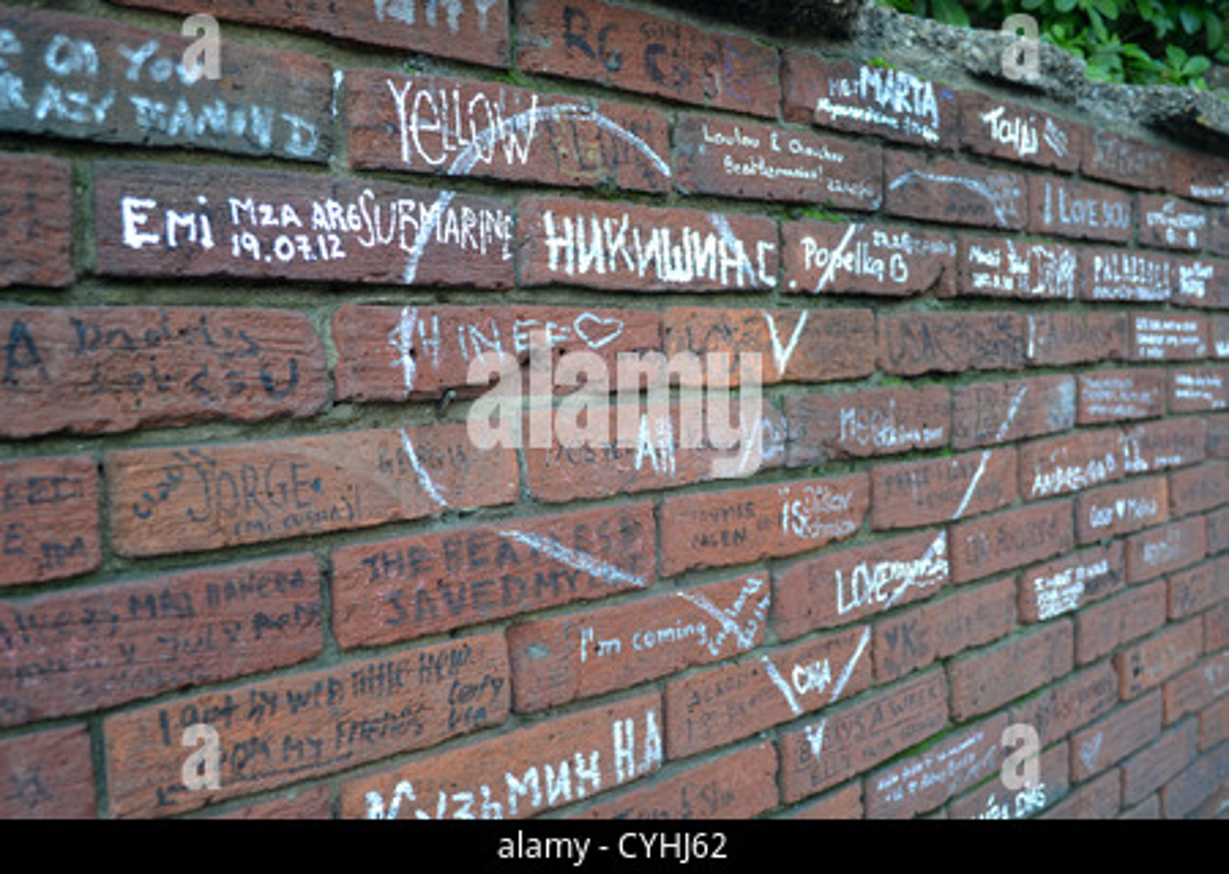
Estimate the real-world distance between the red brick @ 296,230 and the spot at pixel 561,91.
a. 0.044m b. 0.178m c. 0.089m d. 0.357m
b. 0.178m

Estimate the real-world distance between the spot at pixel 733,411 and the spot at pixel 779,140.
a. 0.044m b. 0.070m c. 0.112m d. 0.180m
d. 0.180m

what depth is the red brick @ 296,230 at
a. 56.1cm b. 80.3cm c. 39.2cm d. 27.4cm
a. 56.1cm

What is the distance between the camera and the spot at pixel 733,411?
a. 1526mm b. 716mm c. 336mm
b. 716mm

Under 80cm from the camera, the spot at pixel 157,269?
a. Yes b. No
a. Yes

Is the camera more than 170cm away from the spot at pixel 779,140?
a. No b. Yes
a. No

